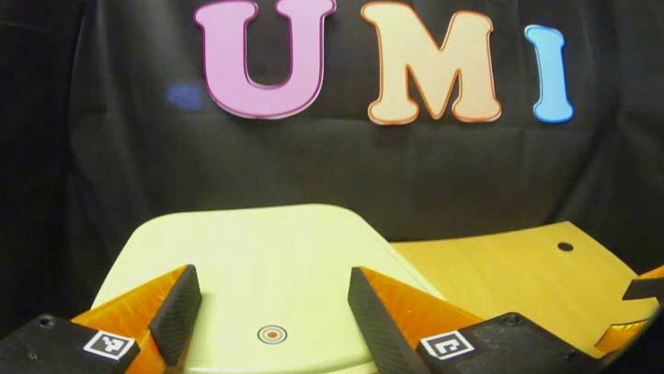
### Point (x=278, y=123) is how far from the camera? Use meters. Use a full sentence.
From the viewpoint of this photo, point (x=278, y=123) is 0.617 meters away.

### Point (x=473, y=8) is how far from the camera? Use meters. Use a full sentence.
From the viewpoint of this photo, point (x=473, y=8) is 0.531 meters away.

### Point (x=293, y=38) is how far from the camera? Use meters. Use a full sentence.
From the viewpoint of this photo, point (x=293, y=38) is 0.537 meters away.

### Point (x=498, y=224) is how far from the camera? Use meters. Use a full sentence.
From the viewpoint of this photo, point (x=498, y=224) is 0.774 meters away.

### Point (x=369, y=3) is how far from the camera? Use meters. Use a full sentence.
From the viewpoint of this photo, point (x=369, y=3) is 0.518 meters away.

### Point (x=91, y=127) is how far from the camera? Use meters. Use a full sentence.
From the viewpoint of this photo, point (x=91, y=127) is 0.554 meters away.

